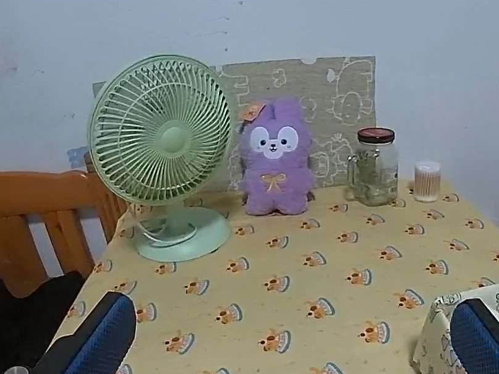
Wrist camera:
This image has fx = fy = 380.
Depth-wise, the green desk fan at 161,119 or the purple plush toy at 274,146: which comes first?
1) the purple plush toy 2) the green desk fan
2) the green desk fan
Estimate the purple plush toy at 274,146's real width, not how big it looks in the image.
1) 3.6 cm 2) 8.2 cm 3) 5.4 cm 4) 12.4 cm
4) 12.4 cm
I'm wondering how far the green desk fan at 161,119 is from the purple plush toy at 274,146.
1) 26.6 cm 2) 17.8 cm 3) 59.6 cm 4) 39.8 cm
1) 26.6 cm
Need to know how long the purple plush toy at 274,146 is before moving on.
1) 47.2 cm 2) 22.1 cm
2) 22.1 cm
